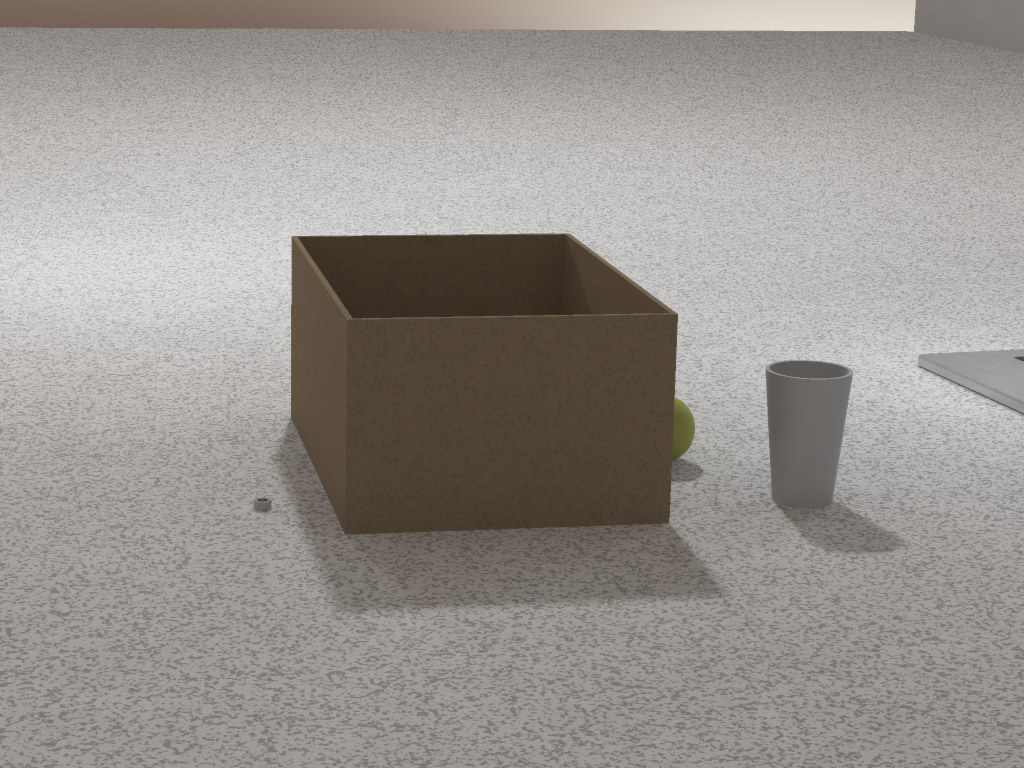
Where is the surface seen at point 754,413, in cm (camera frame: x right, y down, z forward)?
(23.1, 2.8, 224.7)

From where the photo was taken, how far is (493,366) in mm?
1821

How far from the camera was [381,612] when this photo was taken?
1.65m

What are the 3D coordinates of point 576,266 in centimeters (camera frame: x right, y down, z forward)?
(5.9, -10.7, 215.6)

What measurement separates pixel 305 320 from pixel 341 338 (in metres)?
0.24

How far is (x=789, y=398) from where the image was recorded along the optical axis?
190.7cm

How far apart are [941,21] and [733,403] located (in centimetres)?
465.4

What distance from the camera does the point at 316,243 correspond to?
84.74 inches

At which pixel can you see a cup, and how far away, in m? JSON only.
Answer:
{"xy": [806, 429], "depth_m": 1.910}

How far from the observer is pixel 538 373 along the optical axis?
182.9cm

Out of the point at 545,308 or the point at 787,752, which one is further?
the point at 545,308

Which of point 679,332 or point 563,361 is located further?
point 679,332

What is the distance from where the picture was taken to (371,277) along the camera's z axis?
2170 millimetres

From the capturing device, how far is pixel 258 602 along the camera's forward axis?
1.66 m

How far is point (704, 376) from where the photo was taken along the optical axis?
7.862 feet

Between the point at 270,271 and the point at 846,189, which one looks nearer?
the point at 270,271

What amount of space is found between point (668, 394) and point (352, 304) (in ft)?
1.39

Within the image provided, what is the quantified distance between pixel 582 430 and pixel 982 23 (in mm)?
4877
